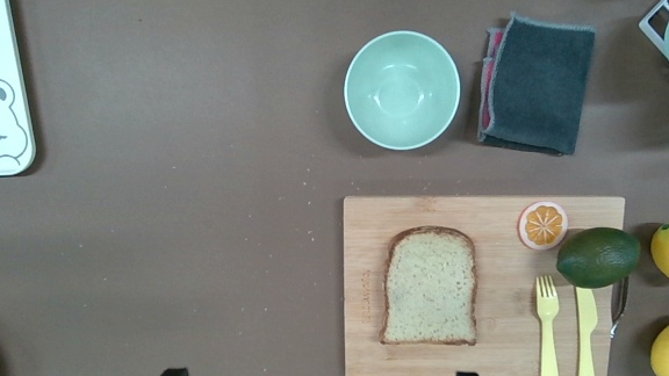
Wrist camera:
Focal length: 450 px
Operator: So if the cutting board @ 504,356 were to go to where the blue bowl @ 403,88 is, what's that move in the camera's left/right, up/down and forward/back? Report lengths in cm. Count right and up and forward as positive.
Robot: -13.2, 31.8, -5.5
Operator: Based on the photo, is the blue bowl @ 403,88 too wide to grip with fingers that open to 5 cm? Return a boolean.
Robot: true
